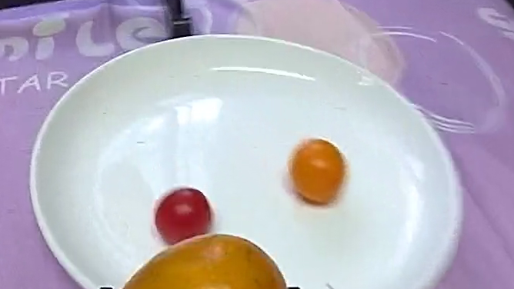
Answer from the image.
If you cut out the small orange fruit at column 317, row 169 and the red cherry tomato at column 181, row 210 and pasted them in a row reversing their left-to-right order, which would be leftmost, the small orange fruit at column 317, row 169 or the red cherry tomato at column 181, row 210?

the small orange fruit

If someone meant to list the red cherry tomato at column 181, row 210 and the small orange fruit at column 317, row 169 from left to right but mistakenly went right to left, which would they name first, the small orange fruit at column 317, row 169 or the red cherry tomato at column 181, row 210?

the small orange fruit

